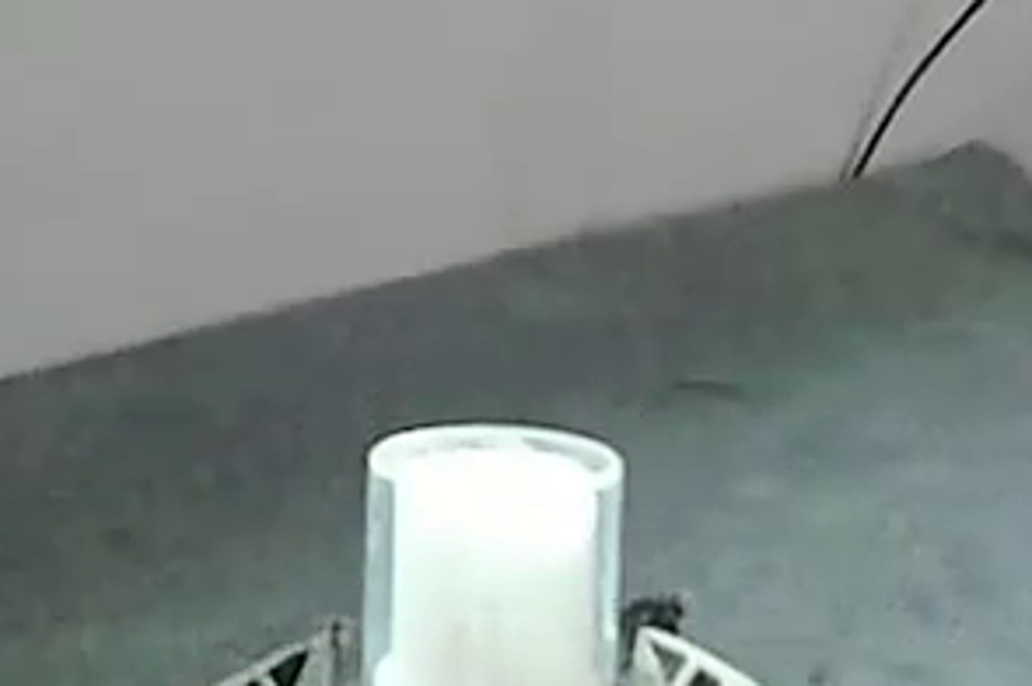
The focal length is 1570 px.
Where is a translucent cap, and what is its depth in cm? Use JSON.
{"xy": [495, 603], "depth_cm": 11.9}
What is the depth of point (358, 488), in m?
0.504
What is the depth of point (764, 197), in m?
0.678
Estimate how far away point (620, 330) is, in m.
0.590
